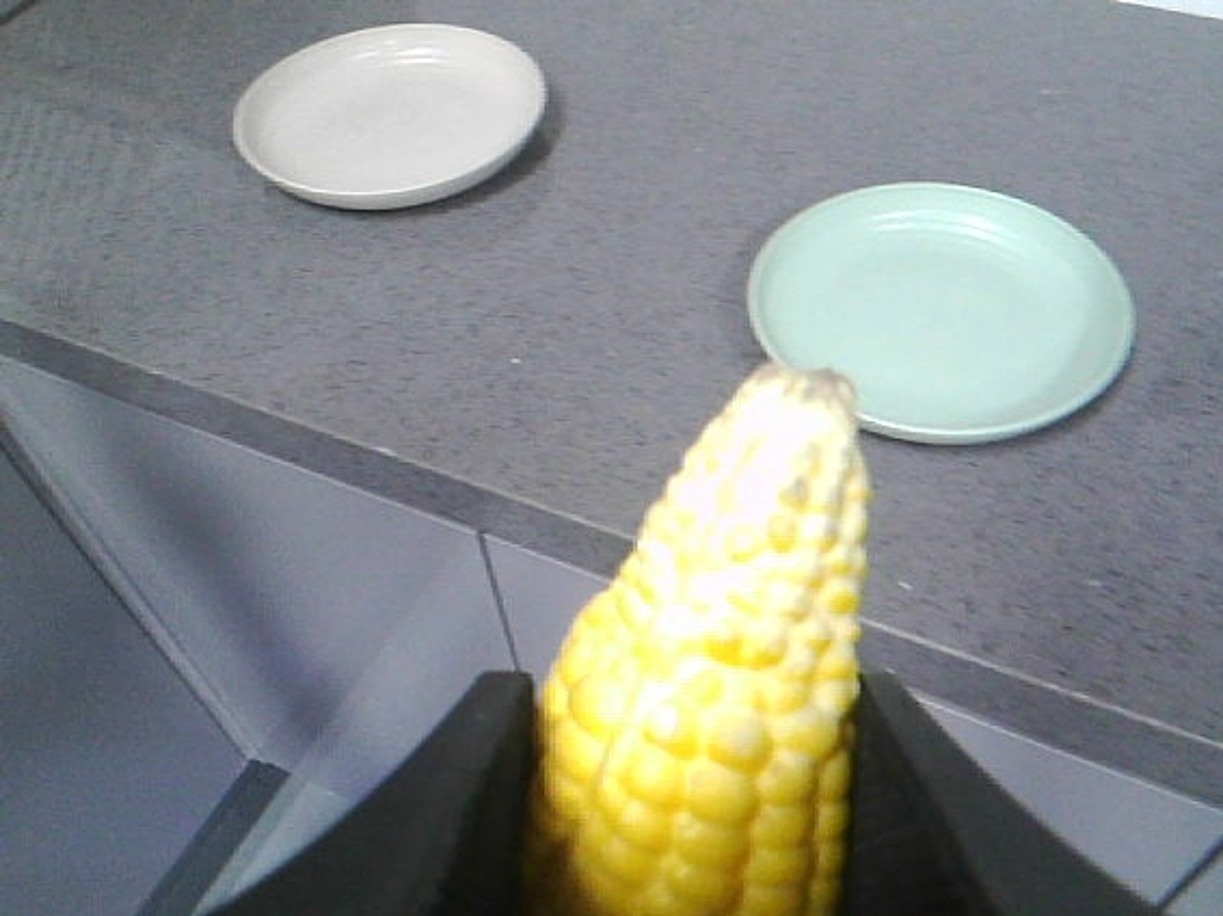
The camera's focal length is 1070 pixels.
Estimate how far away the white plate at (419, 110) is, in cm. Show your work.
Actual size ≈ 20.6 cm
Opposite edges: (238, 147), (543, 86)
Size in the image = √((543 − 238)² + (147 − 86)²) = 311 px
Depth = focal length × actual size ÷ size in the image = 1070 × 20.6 ÷ 311 = 70.9 cm
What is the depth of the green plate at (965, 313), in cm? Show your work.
Actual size ≈ 20.3 cm
Opposite edges: (750, 313), (1133, 313)
Size in the image = 1133 − 750 = 383 px
Depth = focal length × actual size ÷ size in the image = 1070 × 20.3 ÷ 383 = 56.7 cm
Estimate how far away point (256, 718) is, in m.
1.040
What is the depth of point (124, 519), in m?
0.807
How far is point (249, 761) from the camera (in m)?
1.199
